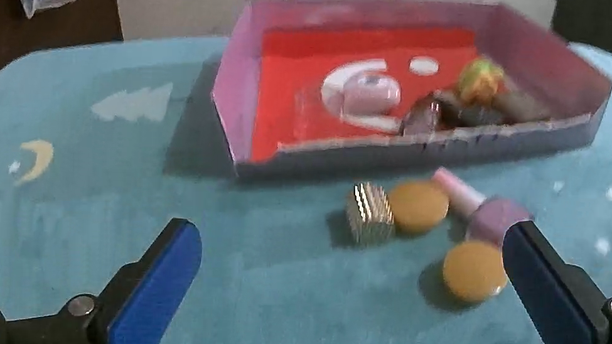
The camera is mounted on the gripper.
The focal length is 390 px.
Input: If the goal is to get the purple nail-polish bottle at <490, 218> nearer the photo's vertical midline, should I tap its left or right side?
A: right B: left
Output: A
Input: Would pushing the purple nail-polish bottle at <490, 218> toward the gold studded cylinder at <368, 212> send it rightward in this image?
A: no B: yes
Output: A
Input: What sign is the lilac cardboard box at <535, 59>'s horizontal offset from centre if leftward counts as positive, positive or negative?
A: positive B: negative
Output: B
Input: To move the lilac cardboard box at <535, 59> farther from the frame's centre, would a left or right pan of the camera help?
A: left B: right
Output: A
